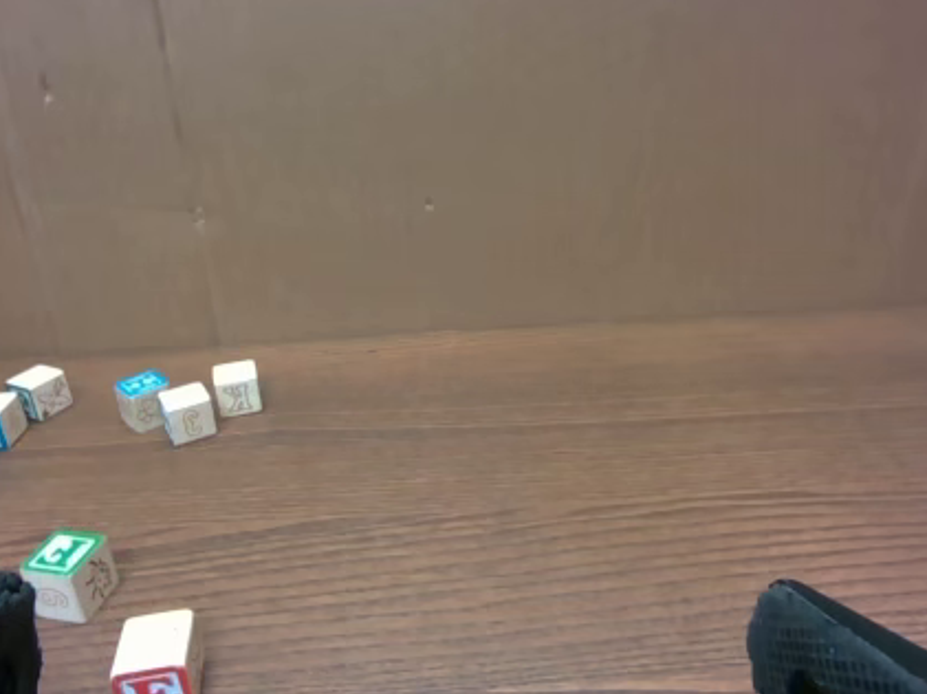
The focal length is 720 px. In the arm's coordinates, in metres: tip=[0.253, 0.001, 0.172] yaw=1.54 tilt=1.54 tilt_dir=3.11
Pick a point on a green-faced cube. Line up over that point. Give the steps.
Green-faced cube: at (71, 573)
Where the gripper would land: below the picture
Error right in the picture ≈ -0.171 m
Error up in the picture ≈ 0.185 m
Picture right, in the arm's axes = (cos(yaw), sin(yaw)) = (cos(1.54), sin(1.54)) = (0.031, 1.000)
Picture up, in the arm's axes = (-sin(yaw), cos(yaw)) = (-1.000, 0.031)
Move = error right · picture right + error up · picture up = -0.171 · (0.031, 1.000) + 0.185 · (-1.000, 0.031) = (-0.190, -0.165) m
Target = tip + move = (0.253, 0.001) + (-0.190, -0.165) = (0.063, -0.164) m
Length of the move = √((-0.190)² + (-0.165)²) = 0.252 m
Lined up before the move (within 0.02 m)? 0.252 ≥ 0.02, so no
